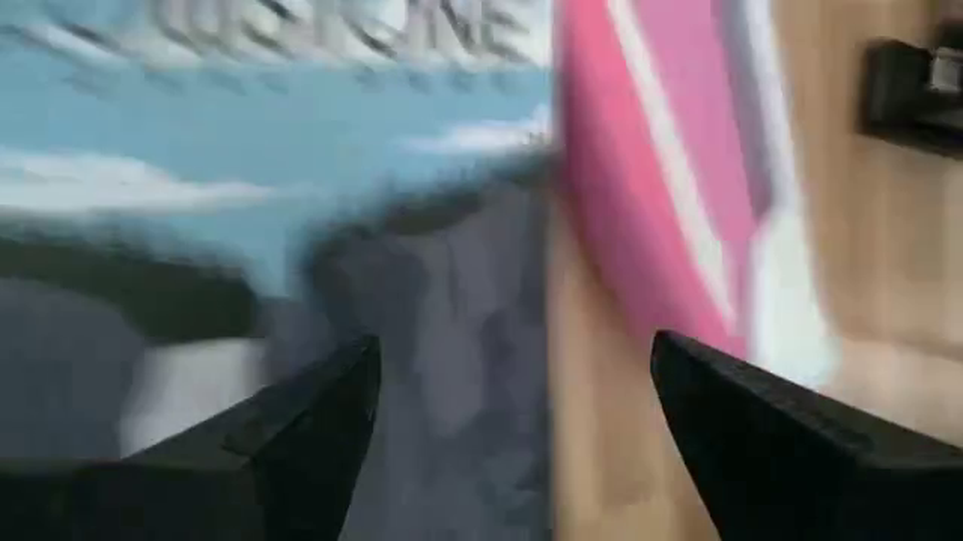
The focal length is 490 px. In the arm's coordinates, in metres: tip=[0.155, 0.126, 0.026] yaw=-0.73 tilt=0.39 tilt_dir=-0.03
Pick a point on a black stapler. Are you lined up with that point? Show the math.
Black stapler: at (911, 92)
Going straight down, the gripper lands at: (465, 308)
Offset right in the image ≈ 0.196 m
Offset up in the image ≈ 0.083 m
Image right, in the arm's axes = (cos(yaw), sin(yaw)) = (cos(-0.73), sin(-0.73)) = (0.745, -0.667)
Image up, in the arm's axes = (-sin(yaw), cos(yaw)) = (0.667, 0.745)
Move = offset right * image right + offset up * image up = 0.196 * (0.745, -0.667) + 0.083 * (0.667, 0.745) = (0.201, -0.069) m
New position = tip + move = (0.155, 0.126) + (0.201, -0.069) = (0.356, 0.057) m
Length of the move = sqrt(0.201^2 + (-0.069)^2) = 0.213 m
Lined up (within 0.02 m)? 0.213 >= 0.02, so no
